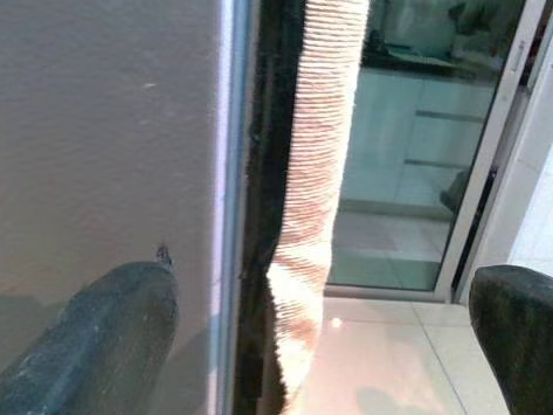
point column 518, row 145 depth value (mm): 1235
point column 278, row 116 camera distance (mm): 141
line length point column 278, row 116 to point column 500, row 99 (mm): 1242
depth of point column 198, row 18 (mm): 125
proximity winner point column 500, row 99 vs point column 157, row 188: point column 157, row 188
less depth (point column 132, row 142 vs point column 111, row 371): point column 111, row 371
distance between point column 198, row 18 and point column 132, row 142 (mm): 39
point column 111, row 371–point column 157, row 188 distance (mm): 85
